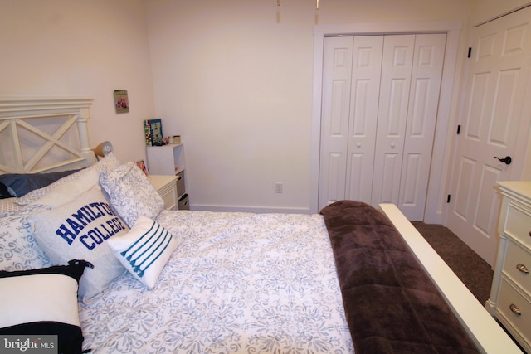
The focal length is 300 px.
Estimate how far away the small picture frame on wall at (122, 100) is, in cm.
271.4
